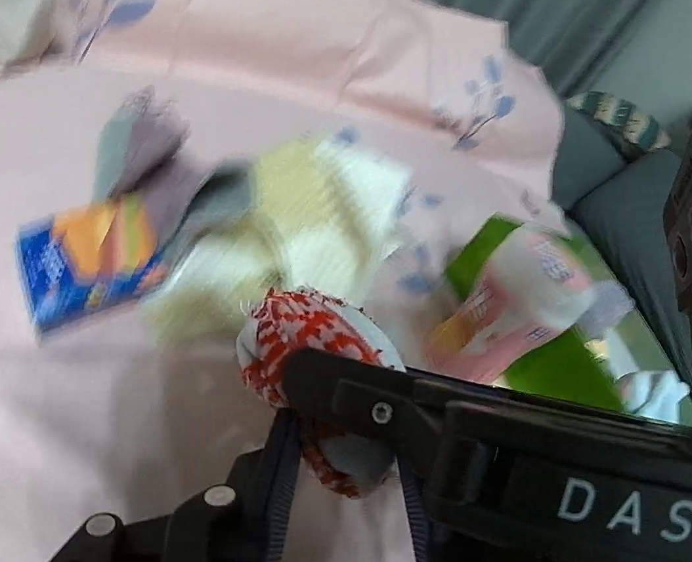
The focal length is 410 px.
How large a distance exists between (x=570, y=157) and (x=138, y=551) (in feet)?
3.287

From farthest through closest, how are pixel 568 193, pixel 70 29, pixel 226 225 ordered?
pixel 568 193
pixel 70 29
pixel 226 225

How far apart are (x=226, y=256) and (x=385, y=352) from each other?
0.114m

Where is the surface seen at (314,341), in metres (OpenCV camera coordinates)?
(-0.009, 0.018, 0.117)

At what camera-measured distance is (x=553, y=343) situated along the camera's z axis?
0.807ft

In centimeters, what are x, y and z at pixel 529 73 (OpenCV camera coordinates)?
(36.2, -42.8, 67.2)

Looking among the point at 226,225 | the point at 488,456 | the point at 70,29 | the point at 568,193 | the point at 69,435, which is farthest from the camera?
the point at 568,193

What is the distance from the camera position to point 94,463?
0.437 ft

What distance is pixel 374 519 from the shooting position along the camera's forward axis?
173 mm

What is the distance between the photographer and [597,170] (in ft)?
2.770

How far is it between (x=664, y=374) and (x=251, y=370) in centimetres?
29.8

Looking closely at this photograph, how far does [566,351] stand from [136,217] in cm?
27.4

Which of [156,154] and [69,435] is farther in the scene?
[156,154]

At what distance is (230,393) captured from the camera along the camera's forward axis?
0.188m

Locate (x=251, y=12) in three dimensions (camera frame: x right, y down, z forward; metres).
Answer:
(-0.123, -0.352, 0.427)

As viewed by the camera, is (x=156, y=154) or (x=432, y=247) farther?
(x=432, y=247)

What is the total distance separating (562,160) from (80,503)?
3.253ft

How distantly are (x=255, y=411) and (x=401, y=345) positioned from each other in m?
0.115

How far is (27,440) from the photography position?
0.402 ft

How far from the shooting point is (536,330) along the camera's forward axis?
207 mm

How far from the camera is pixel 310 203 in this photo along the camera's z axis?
23.8 centimetres

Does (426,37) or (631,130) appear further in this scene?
(631,130)

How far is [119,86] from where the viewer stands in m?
0.332
